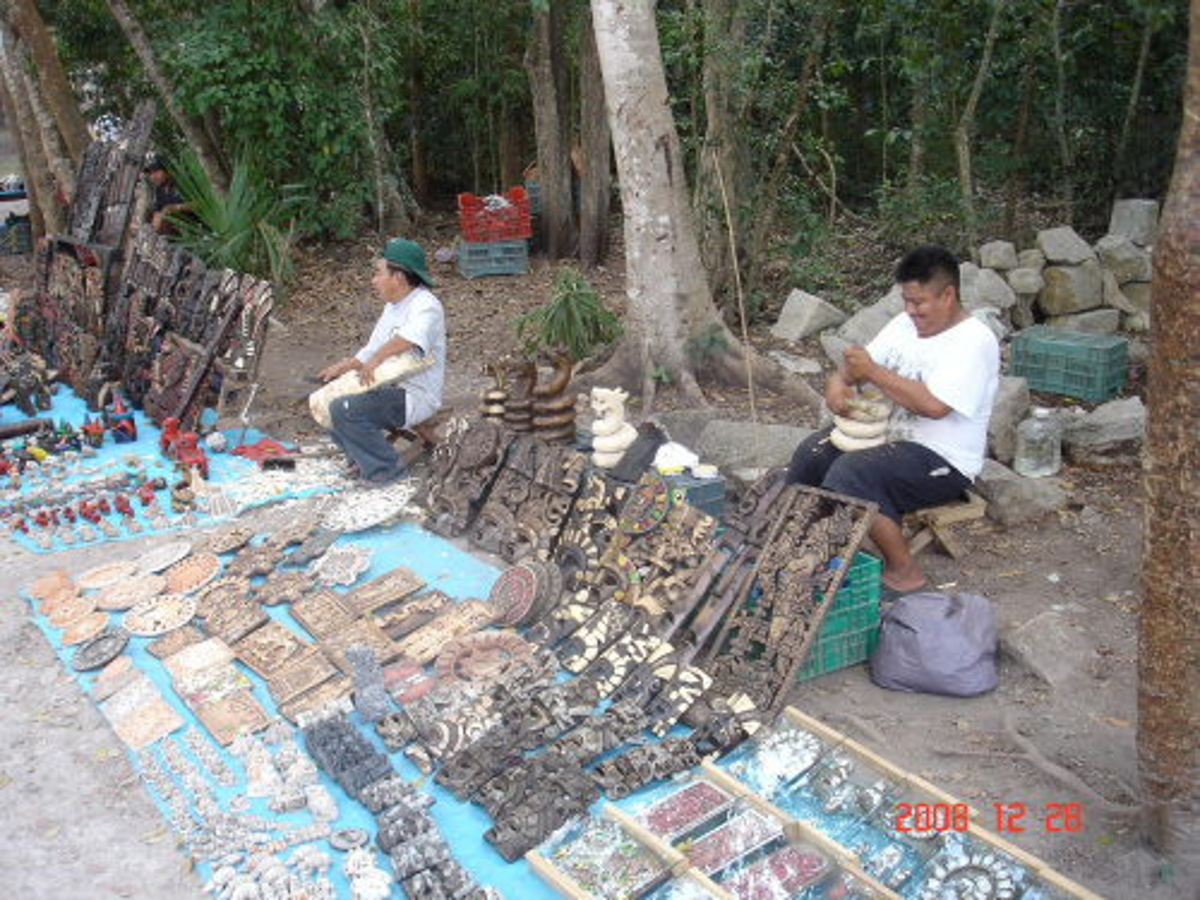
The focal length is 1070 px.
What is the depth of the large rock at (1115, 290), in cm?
800.0
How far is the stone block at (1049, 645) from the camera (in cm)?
395.5
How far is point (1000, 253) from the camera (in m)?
8.008
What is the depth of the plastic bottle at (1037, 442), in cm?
575.0
